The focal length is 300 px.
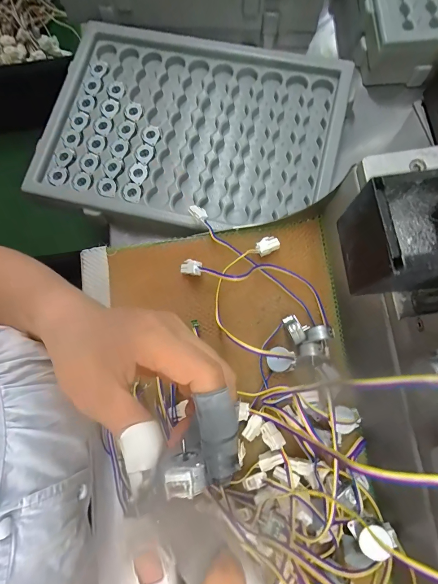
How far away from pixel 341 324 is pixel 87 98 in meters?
0.471

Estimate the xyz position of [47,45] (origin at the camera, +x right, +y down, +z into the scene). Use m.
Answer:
(-0.408, -0.589, 0.707)

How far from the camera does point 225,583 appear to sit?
0.105m

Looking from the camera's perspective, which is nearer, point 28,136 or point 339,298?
point 339,298

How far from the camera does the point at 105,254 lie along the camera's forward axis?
13.31 inches

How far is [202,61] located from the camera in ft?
1.474

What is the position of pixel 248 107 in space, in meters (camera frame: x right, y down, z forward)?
(0.043, -0.262, 0.423)

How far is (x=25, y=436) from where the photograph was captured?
188mm

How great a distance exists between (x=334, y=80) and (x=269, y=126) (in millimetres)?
112

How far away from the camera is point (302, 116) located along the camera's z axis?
41.4 centimetres

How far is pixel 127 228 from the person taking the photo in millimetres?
412

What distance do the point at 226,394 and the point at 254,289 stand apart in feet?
0.655

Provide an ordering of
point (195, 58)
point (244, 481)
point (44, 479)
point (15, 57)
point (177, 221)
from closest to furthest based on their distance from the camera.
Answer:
1. point (44, 479)
2. point (244, 481)
3. point (177, 221)
4. point (195, 58)
5. point (15, 57)

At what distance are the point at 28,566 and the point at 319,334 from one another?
262 mm

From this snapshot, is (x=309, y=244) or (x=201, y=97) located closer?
(x=309, y=244)

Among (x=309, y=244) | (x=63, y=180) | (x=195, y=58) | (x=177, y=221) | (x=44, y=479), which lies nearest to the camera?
(x=44, y=479)

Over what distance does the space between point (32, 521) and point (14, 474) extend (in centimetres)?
3.3

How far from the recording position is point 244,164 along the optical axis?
40.3cm

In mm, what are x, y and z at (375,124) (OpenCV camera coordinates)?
(249, -267, 471)

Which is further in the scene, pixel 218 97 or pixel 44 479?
pixel 218 97

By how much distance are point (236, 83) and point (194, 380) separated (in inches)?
18.13

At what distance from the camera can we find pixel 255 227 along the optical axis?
33.2cm

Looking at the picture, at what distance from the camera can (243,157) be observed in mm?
405
